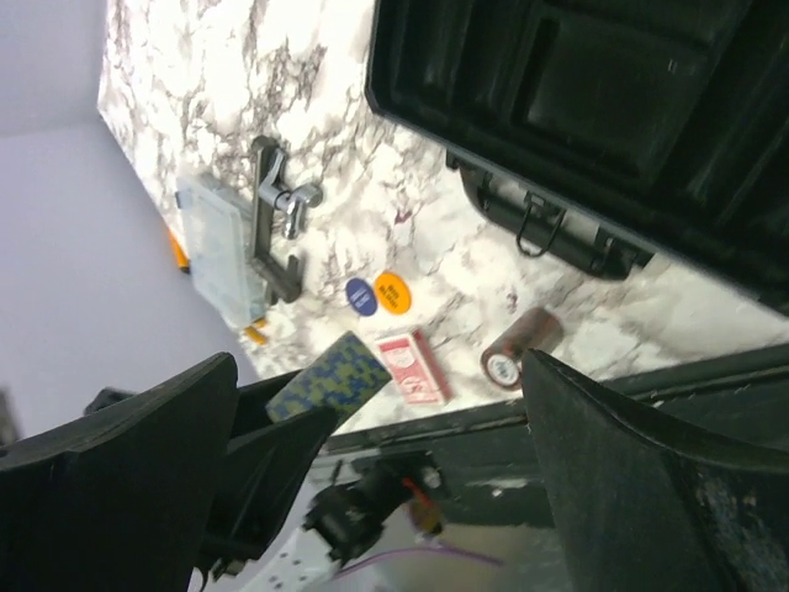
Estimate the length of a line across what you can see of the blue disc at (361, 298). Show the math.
True size ≈ 4.7 cm
Endpoints: (352, 279), (370, 315)
Size in pixels = √((370 − 352)² + (315 − 279)²) = 40 px
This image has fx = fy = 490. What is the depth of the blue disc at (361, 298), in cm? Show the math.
Distance = focal length × true size ÷ size in pixels = 490 × 4.7 ÷ 40 = 57.6 cm
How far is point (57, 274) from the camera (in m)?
0.79
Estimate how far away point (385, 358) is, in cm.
55.7
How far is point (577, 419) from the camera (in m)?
0.10
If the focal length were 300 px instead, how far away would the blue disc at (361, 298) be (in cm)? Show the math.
Distance = focal length × true size ÷ size in pixels = 300 × 4.7 ÷ 40 = 35.2 cm
